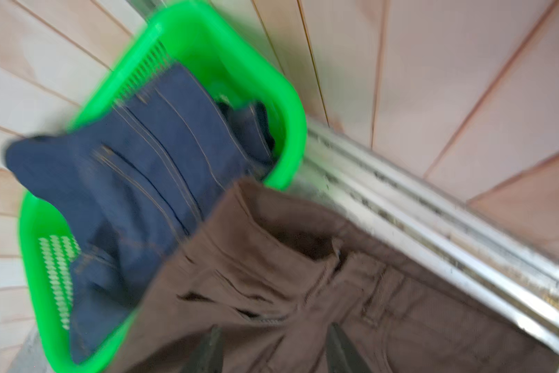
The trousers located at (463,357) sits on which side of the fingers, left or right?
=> Right
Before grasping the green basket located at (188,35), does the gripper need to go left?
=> Yep
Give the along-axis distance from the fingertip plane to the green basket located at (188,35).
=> Approx. 27.8cm
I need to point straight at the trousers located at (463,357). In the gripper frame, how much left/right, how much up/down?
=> Right by 16.9cm, then down by 11.7cm
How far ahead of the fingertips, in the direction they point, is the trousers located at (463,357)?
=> Approx. 6.3cm
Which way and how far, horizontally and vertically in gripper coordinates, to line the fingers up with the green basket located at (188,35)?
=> Left by 9.8cm, then up by 13.2cm
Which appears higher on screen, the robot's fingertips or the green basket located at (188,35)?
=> The green basket located at (188,35)
